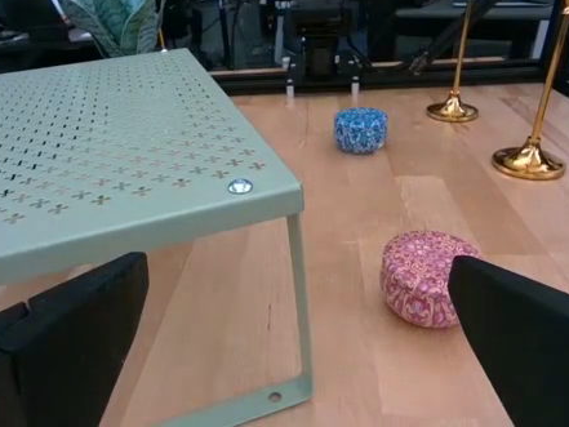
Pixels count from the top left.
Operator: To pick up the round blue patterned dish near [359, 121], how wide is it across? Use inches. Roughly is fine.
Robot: My estimate is 2 in.
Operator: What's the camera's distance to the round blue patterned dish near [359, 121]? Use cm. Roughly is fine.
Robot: Depth: 49 cm.
